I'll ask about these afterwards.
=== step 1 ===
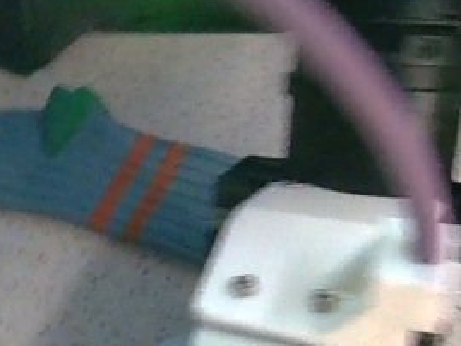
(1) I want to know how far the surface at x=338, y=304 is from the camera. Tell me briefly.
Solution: 6.2 in, roughly.
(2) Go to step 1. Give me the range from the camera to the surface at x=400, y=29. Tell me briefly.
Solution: About 7.8 in from the camera.
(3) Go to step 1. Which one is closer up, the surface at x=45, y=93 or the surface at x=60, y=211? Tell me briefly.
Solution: Should be the surface at x=60, y=211.
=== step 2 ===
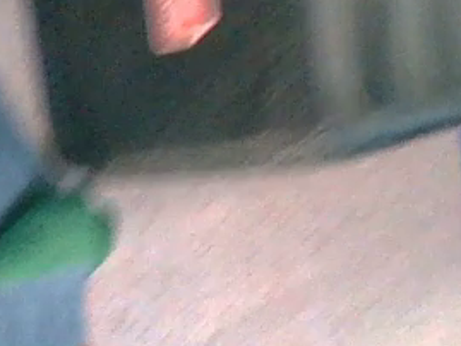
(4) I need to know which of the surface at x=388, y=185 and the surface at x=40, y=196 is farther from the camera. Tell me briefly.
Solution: The farther one is the surface at x=388, y=185.
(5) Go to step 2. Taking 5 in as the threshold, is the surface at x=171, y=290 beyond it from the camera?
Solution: yes
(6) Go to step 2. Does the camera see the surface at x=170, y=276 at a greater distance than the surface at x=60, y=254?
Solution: yes
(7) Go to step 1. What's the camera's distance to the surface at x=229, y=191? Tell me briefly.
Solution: It's 8.9 in away.
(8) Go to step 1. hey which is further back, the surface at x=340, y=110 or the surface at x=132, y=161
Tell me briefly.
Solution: I'd go with the surface at x=132, y=161.
